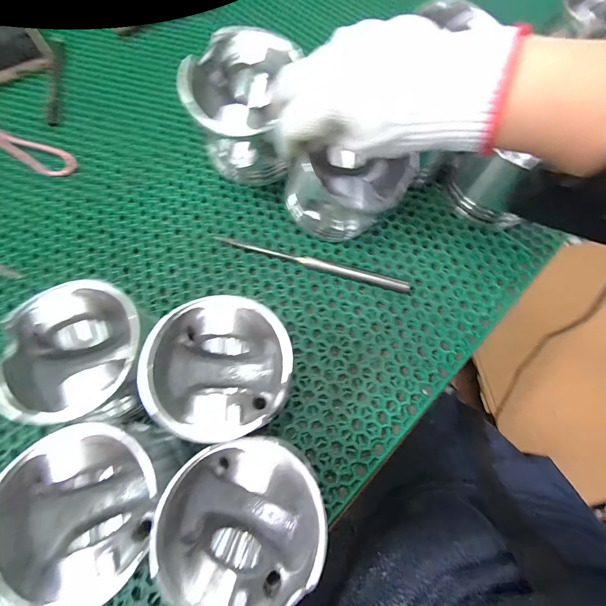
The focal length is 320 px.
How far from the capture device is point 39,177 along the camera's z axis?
1.103ft

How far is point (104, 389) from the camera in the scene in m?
0.204

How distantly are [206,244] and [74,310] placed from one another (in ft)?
0.411

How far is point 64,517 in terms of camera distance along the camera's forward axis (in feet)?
0.675

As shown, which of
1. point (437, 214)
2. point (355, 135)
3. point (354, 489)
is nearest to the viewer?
point (355, 135)

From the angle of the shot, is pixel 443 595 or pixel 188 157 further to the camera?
pixel 188 157

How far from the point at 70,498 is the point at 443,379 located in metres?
0.280

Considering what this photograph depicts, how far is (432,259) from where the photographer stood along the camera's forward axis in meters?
0.306

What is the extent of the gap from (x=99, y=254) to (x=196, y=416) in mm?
207

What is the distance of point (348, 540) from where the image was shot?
14.47 inches

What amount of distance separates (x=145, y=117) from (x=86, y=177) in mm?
98

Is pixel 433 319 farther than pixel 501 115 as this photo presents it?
Yes

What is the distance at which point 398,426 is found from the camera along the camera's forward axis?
0.258 meters

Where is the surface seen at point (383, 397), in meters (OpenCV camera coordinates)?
(0.065, 0.077, 0.263)

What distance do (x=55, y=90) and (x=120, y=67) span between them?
3.08 inches

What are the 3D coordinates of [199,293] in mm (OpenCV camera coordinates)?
(-93, -9, 293)

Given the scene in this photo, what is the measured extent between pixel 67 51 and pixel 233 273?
14.96 inches

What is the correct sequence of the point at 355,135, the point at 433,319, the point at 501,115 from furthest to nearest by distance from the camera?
the point at 433,319
the point at 355,135
the point at 501,115

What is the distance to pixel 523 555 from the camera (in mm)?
260

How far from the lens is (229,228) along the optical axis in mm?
316

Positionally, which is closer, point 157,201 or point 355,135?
point 355,135

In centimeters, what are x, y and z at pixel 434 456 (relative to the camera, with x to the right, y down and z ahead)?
(15.7, 18.3, 38.7)

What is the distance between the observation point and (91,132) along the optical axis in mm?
358
